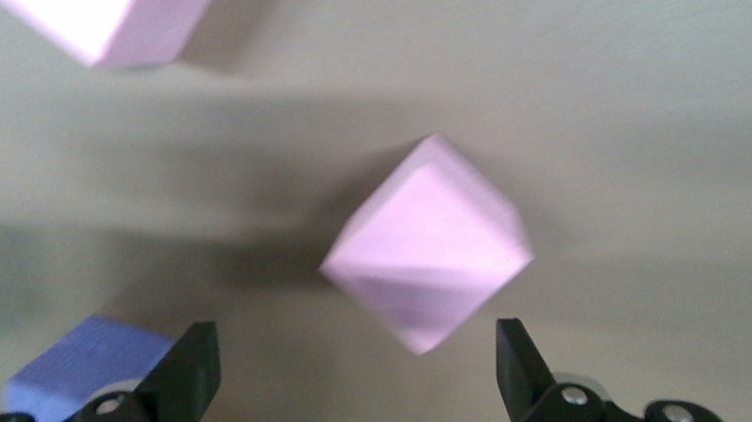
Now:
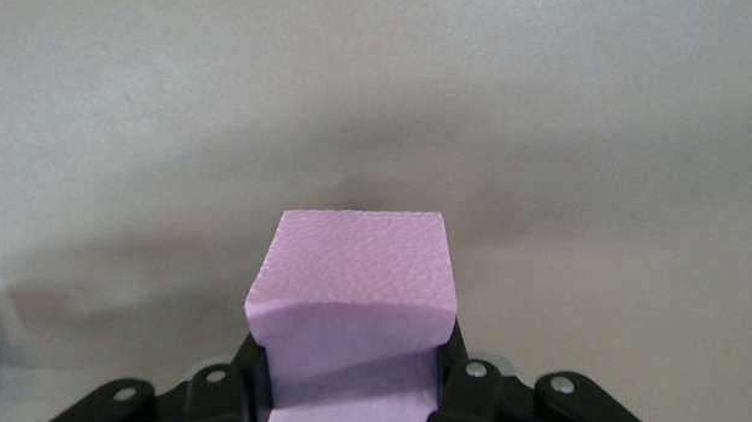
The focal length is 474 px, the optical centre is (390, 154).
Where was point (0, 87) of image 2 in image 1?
out of view
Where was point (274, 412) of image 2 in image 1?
moved
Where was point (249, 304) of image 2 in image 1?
moved
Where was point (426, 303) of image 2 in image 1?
moved
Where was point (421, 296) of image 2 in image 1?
moved
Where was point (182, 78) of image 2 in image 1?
out of view
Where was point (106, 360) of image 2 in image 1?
[289, 136]
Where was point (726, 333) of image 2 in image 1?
out of view
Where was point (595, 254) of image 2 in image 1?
out of view
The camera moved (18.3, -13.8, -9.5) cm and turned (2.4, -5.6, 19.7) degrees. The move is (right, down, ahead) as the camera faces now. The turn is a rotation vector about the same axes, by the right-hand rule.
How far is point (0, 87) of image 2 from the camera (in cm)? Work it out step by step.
Same point in image 1: out of view, so can't triangulate
Estimated depth ≈ 30.4 cm
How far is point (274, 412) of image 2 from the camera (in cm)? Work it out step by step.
Same point in image 1: it moved, so can't triangulate
Estimated depth ≈ 13.1 cm
